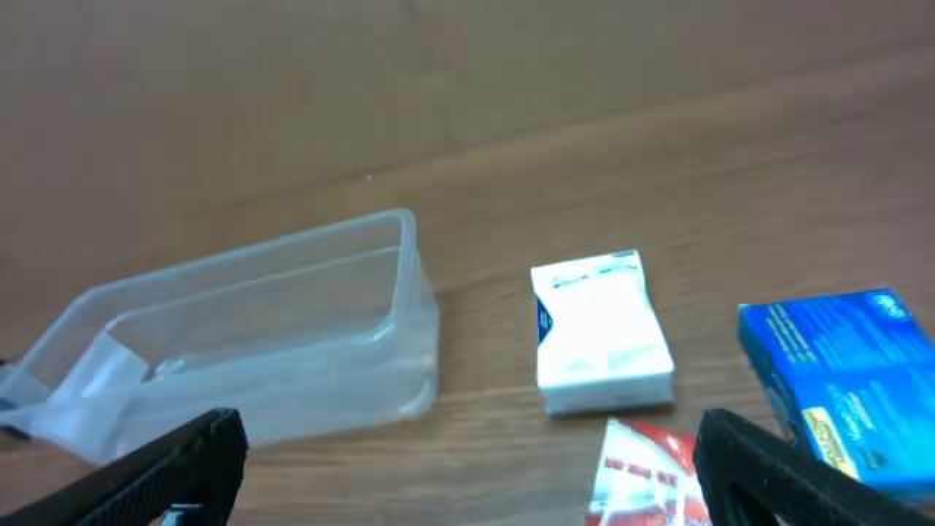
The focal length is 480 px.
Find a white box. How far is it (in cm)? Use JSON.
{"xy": [605, 370], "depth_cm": 28.1}
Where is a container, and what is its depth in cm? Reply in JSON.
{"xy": [281, 329], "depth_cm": 45.3}
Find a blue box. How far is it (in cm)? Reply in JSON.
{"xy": [839, 348], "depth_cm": 25.5}
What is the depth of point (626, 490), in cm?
23.4
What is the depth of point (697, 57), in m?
0.54
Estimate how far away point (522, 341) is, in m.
0.36
